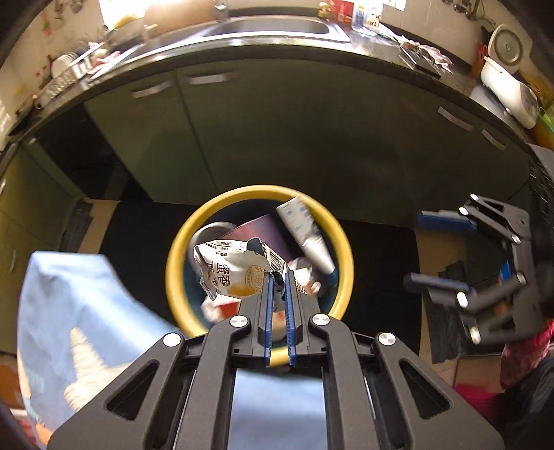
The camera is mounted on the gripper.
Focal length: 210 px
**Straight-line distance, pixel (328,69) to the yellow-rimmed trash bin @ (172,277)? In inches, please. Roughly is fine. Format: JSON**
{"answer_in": 19}

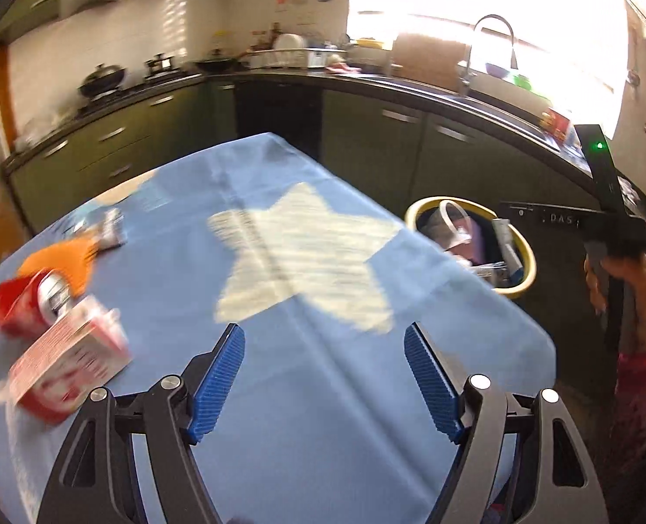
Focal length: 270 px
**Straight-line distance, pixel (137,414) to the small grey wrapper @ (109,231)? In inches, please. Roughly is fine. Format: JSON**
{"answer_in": 11}

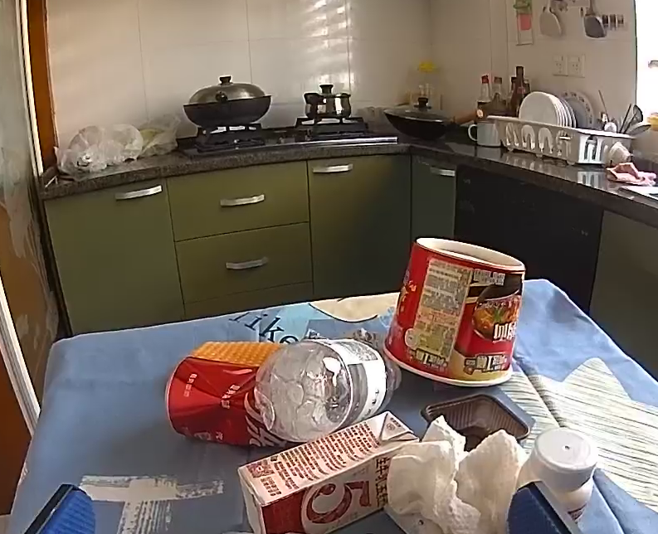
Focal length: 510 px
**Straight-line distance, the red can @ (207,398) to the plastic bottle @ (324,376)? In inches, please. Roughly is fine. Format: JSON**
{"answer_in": 4}

